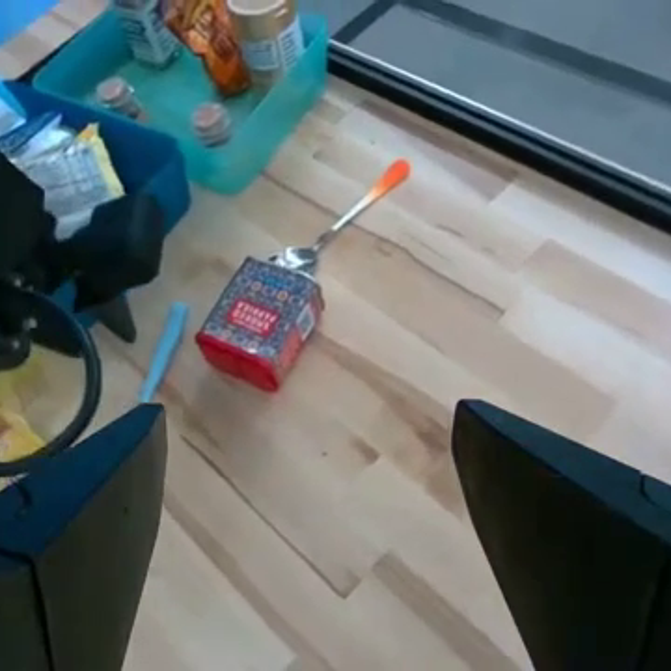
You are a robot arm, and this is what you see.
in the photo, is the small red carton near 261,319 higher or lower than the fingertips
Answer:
higher
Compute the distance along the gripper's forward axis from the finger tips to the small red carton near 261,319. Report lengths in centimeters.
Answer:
32.1 centimeters
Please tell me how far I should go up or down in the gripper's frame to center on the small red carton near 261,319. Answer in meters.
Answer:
down: 0.092 meters
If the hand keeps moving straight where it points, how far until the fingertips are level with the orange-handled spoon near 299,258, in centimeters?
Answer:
39.6 centimeters
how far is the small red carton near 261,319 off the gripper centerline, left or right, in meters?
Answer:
left: 0.014 meters
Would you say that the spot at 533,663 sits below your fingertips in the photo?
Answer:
yes
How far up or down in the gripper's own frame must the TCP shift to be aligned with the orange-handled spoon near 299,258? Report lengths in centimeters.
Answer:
down: 6.5 centimeters
